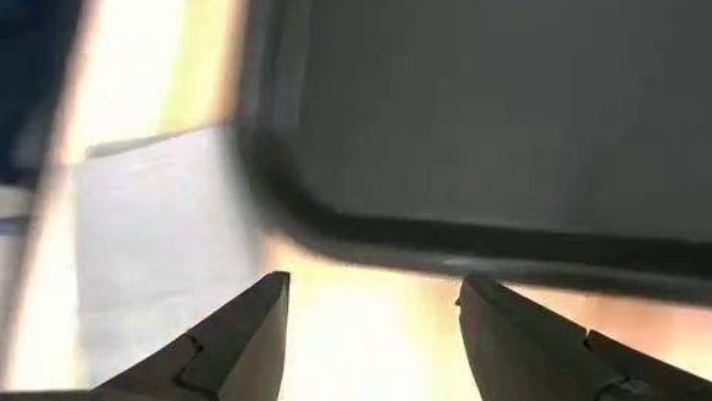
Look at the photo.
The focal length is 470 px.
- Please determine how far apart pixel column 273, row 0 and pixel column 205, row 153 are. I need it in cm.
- approximately 8.4 cm
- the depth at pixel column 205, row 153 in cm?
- approximately 24.9 cm
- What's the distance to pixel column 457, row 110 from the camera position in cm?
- approximately 20.1 cm
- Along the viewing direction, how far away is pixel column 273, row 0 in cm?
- approximately 23.3 cm
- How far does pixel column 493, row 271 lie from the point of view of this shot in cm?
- approximately 17.7 cm
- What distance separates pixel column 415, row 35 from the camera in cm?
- approximately 21.0 cm
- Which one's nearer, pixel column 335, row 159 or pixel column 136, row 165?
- pixel column 335, row 159
